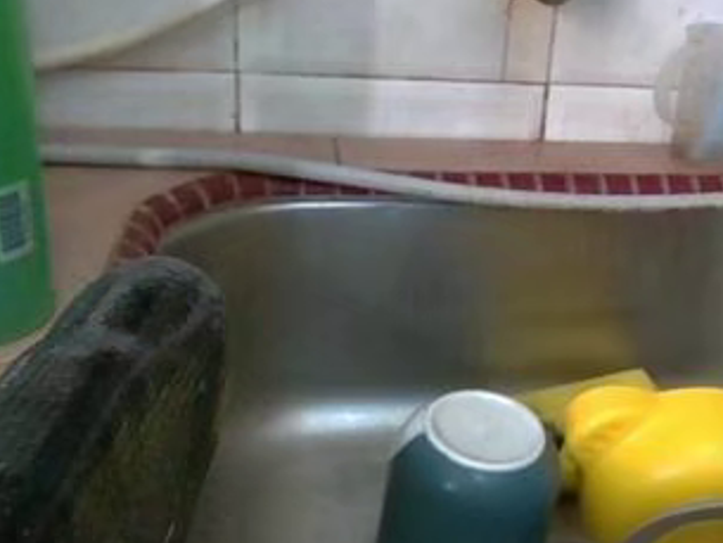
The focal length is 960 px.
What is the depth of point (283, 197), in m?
0.505
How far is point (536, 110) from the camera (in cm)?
60.2
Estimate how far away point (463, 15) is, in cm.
57.0
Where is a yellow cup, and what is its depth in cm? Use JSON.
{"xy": [690, 487], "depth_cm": 41.3}
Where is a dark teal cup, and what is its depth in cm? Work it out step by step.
Pixel: (458, 513)
Opposite edges: (381, 503), (547, 534)
Size in pixels = √((547 − 381)² + (534 − 503)²) = 169 px
Real size ≈ 7.4 cm
Distance = focal length × real size / size in pixels = 960 × 7.4 / 169 = 42.0 cm
